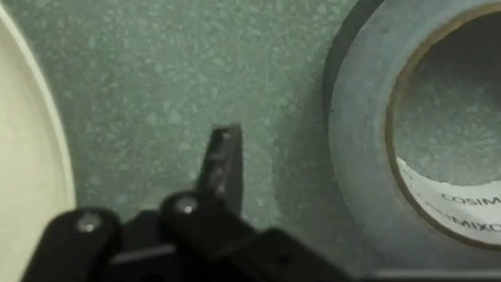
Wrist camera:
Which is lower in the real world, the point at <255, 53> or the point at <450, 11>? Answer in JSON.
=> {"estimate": "point at <255, 53>"}
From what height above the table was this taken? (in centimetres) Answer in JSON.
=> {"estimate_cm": 21.9}
